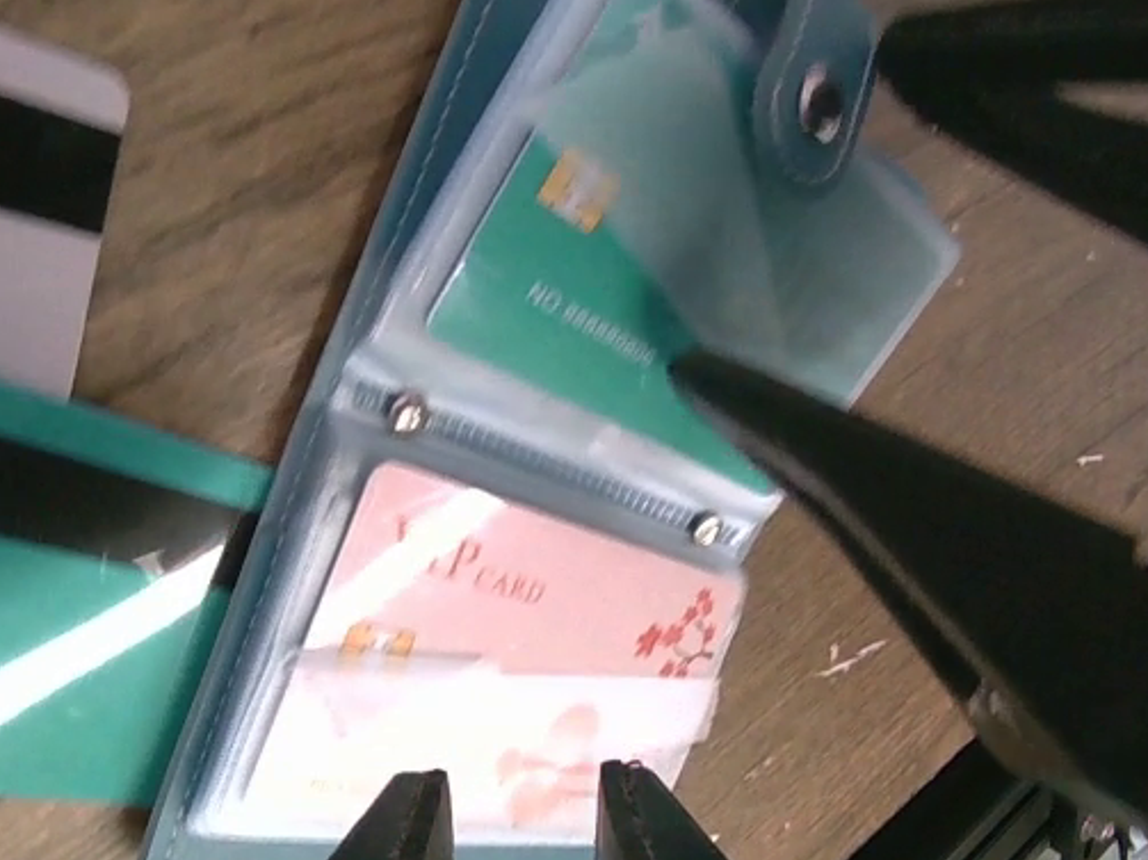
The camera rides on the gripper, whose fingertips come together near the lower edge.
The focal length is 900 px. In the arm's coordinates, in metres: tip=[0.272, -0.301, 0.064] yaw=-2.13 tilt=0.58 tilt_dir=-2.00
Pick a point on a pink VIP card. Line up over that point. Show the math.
Pink VIP card: pixel (448, 569)
Spot straight below the gripper: (355, 644)
Gap right in the image ≈ 0.014 m
Gap up in the image ≈ 0.009 m
Image right, in the arm's axes = (cos(yaw), sin(yaw)) = (cos(-2.13), sin(-2.13)) = (-0.531, -0.848)
Image up, in the arm's axes = (-sin(yaw), cos(yaw)) = (0.848, -0.531)
Move = gap right * image right + gap up * image up = 0.014 * (-0.531, -0.848) + 0.009 * (0.848, -0.531) = (0.000, -0.017) m
Target = tip + move = (0.272, -0.301) + (0.000, -0.017) = (0.272, -0.318) m
Length of the move = sqrt(0.000^2 + (-0.017)^2) = 0.017 m
Already lined up (within 0.02 m)? 0.017 < 0.02, so yes
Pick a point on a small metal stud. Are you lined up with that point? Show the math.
Small metal stud: pixel (407, 409)
Spot straight below the gripper: (355, 644)
Gap right in the image ≈ 0.013 m
Gap up in the image ≈ 0.032 m
Image right, in the arm's axes = (cos(yaw), sin(yaw)) = (cos(-2.13), sin(-2.13)) = (-0.531, -0.848)
Image up, in the arm's axes = (-sin(yaw), cos(yaw)) = (0.848, -0.531)
Move = gap right * image right + gap up * image up = 0.013 * (-0.531, -0.848) + 0.032 * (0.848, -0.531) = (0.020, -0.028) m
Target = tip + move = (0.272, -0.301) + (0.020, -0.028) = (0.292, -0.329) m
Length of the move = sqrt(0.020^2 + (-0.028)^2) = 0.034 m
Lined up (within 0.02 m)? 0.034 >= 0.02, so no
